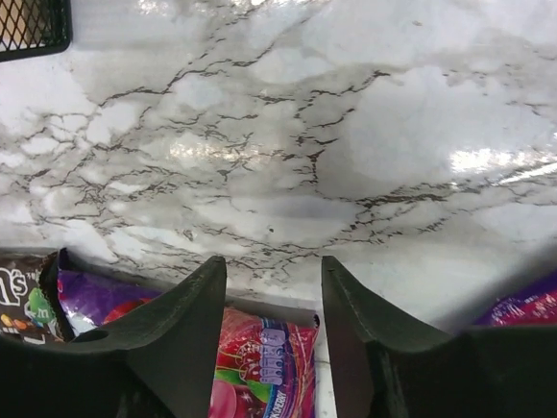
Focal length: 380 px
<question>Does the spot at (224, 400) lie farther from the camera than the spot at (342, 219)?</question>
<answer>yes</answer>
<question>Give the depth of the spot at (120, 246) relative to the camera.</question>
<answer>It's roughly 21.0 centimetres from the lens.</answer>
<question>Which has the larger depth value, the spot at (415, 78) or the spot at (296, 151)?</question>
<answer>The farther one is the spot at (296, 151).</answer>
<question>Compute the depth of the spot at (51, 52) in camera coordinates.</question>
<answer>It's 15.2 centimetres away.</answer>
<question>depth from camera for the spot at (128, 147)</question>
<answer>It's about 17.6 centimetres away.</answer>
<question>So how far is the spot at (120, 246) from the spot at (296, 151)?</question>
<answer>11.9 centimetres or so.</answer>
